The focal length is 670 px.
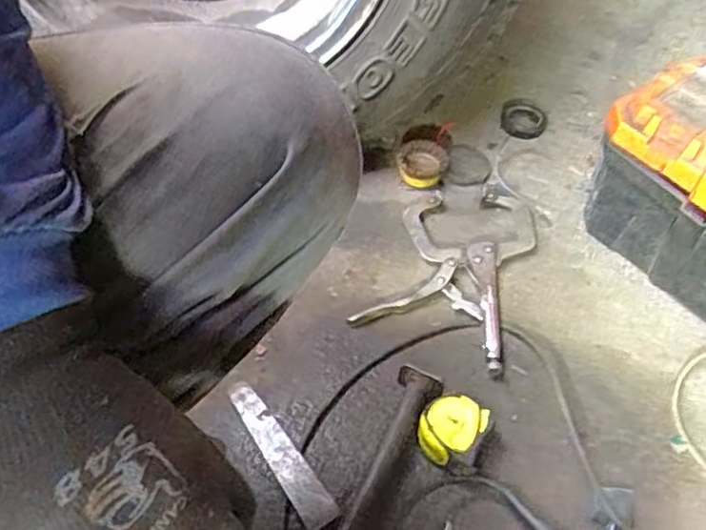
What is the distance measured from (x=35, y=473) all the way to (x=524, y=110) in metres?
0.933

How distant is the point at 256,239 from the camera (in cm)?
33.5

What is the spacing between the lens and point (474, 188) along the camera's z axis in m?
0.908

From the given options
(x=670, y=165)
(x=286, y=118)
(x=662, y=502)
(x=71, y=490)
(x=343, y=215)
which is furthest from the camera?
(x=670, y=165)

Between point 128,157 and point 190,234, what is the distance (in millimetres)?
45

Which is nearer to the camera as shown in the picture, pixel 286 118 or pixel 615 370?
pixel 286 118

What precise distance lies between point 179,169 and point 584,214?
0.689 metres

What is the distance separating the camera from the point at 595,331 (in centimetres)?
77.8

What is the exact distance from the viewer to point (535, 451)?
2.196 ft

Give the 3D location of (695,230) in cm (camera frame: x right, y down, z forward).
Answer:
(36.2, -3.7, 70.7)

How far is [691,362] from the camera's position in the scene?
0.748 m

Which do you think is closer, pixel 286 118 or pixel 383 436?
pixel 286 118

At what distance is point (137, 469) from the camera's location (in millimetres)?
238

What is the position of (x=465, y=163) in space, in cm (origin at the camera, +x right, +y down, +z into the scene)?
(15.8, -14.3, 94.4)

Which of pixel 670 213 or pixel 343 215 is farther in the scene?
pixel 670 213

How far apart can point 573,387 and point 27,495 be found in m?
0.611

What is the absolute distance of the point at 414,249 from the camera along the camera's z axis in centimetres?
83.2

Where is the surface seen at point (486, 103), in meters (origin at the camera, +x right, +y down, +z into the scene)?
(0.213, -0.258, 1.072)

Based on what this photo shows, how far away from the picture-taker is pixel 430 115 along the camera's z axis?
3.370ft

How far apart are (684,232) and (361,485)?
0.437 metres

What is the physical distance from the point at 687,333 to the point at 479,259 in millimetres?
250

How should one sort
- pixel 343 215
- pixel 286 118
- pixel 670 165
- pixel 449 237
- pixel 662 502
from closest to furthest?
1. pixel 286 118
2. pixel 343 215
3. pixel 662 502
4. pixel 670 165
5. pixel 449 237

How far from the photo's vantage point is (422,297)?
30.85 inches
